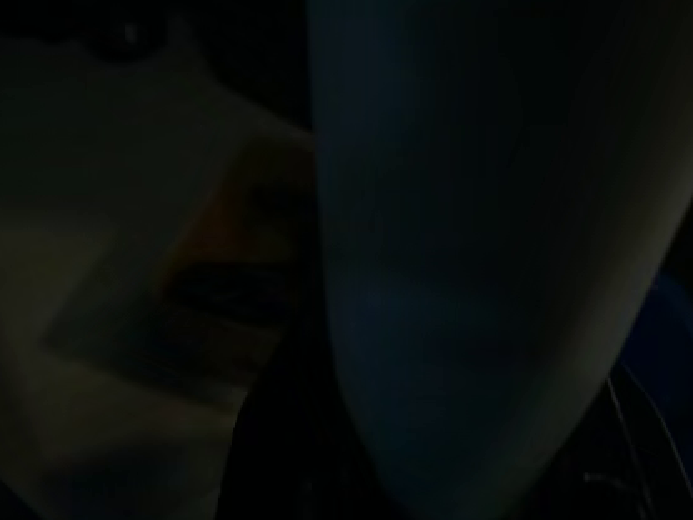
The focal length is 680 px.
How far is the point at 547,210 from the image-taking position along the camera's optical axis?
0.195 ft

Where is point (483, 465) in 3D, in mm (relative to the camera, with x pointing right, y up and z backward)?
(13, -20, -66)

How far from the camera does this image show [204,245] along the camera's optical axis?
0.868 meters

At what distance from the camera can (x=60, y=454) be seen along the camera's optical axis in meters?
0.852

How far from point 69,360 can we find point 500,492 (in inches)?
36.00

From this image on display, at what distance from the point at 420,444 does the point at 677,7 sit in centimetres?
4.4

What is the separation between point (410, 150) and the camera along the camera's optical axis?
0.060 m

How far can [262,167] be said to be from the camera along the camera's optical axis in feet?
3.097

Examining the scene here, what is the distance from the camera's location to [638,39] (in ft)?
0.163

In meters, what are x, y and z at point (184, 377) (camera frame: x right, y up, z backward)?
(-0.204, -0.147, -0.892)

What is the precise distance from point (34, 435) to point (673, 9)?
933 millimetres

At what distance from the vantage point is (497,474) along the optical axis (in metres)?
0.067

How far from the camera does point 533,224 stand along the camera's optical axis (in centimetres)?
6.0

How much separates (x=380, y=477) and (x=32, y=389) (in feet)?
2.995

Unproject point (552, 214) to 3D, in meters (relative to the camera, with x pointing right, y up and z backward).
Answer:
(0.018, 0.004, -0.060)

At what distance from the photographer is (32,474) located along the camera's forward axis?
0.844 m

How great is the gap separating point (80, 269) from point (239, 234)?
0.826 ft
